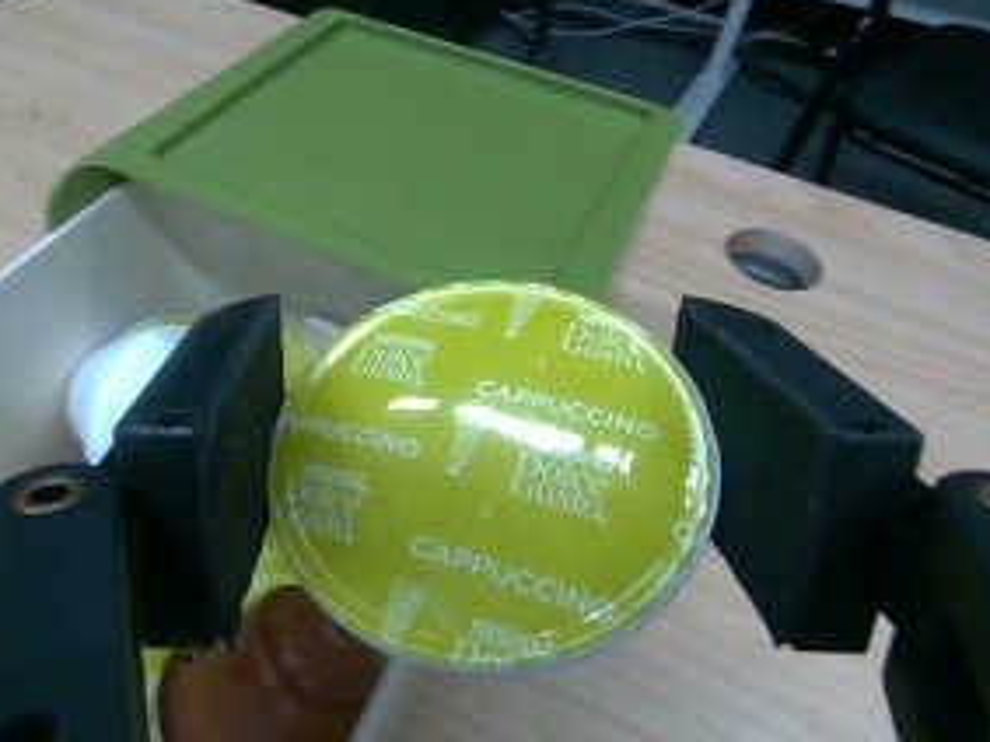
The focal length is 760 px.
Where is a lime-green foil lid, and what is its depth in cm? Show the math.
Pixel: (491, 488)
Edge pixels: (274, 477), (715, 477)
Span in the image = 715 - 274 = 441 px
Actual span ≈ 4.6 cm
Distance = focal length · actual span / span in the image = 760 · 4.6 / 441 = 7.9 cm
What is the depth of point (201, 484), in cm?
6.7
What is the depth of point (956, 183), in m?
0.85
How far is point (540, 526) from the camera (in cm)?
7.3
